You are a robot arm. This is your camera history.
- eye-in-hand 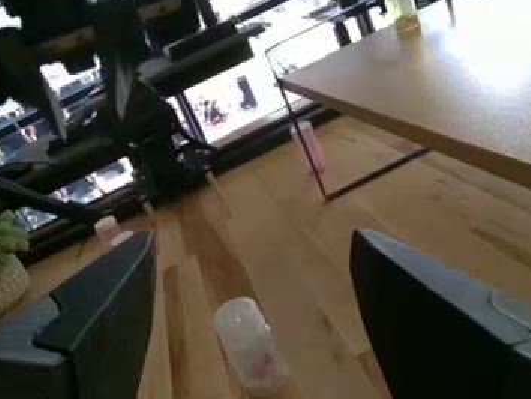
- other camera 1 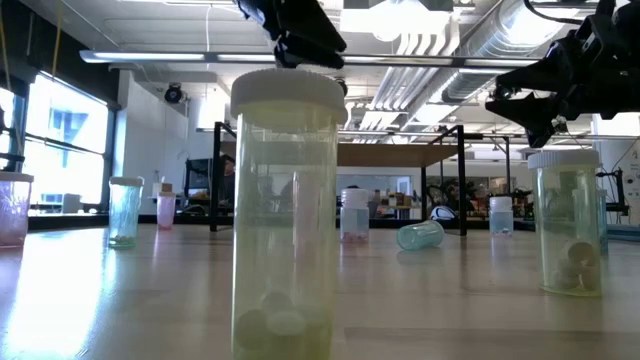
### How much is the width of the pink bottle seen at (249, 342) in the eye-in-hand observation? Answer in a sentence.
The real-world width of the pink bottle seen at (249, 342) in the eye-in-hand observation is close to 35 mm.

